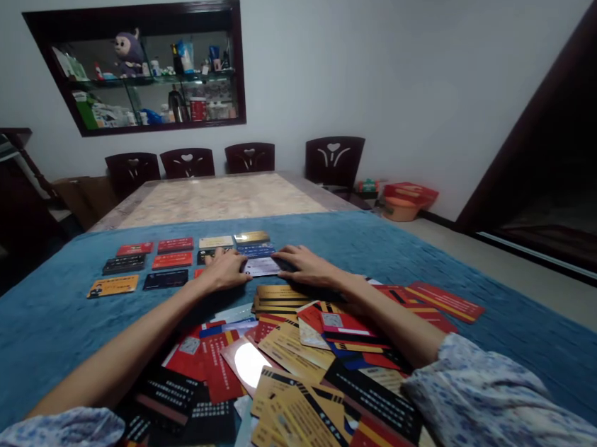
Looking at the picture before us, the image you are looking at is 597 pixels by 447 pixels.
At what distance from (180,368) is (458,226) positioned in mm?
2503

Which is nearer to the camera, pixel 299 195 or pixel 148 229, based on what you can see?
pixel 148 229

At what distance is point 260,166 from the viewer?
183.4 centimetres

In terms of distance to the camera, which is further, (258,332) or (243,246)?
(243,246)

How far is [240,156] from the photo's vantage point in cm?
177.7

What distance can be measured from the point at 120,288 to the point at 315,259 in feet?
1.230

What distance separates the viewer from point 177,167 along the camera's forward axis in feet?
5.264

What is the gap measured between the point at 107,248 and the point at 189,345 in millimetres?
421

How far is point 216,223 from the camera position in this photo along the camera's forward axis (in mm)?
651

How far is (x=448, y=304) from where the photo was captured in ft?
1.453

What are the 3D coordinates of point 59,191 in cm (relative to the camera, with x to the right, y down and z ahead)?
(-209.1, -37.7, 145.3)

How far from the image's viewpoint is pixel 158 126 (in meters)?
1.540

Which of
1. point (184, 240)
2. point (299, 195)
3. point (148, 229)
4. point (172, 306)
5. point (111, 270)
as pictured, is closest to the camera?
point (172, 306)

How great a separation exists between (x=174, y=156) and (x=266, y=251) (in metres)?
1.595

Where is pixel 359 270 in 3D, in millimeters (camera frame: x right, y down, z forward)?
(112, 123, 503)

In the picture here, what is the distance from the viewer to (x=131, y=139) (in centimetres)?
148.5

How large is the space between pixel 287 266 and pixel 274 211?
1.178 feet

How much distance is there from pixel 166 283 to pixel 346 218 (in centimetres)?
55.4

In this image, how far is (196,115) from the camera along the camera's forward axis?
1.514 metres

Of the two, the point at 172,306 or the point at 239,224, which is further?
the point at 239,224

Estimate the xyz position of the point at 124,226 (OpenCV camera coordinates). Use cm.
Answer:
(-57.6, 1.5, 62.2)

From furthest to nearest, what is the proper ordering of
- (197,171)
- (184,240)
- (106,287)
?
(197,171)
(184,240)
(106,287)

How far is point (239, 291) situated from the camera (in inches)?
15.86
